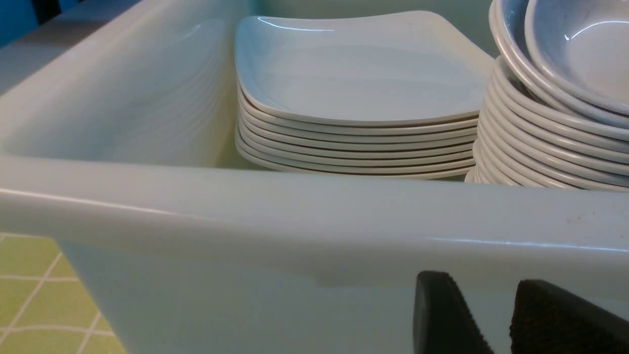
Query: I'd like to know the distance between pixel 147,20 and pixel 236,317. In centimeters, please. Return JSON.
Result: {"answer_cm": 19.5}
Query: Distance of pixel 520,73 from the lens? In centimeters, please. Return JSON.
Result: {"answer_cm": 24.2}
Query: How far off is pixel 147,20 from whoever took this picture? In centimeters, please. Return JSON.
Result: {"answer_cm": 28.2}
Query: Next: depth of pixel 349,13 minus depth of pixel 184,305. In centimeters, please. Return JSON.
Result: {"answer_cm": 37.1}
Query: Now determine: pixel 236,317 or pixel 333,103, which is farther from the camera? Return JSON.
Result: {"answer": "pixel 333,103"}
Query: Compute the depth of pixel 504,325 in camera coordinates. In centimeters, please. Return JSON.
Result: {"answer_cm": 14.1}
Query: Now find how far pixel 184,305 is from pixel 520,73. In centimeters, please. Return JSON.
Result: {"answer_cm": 20.1}
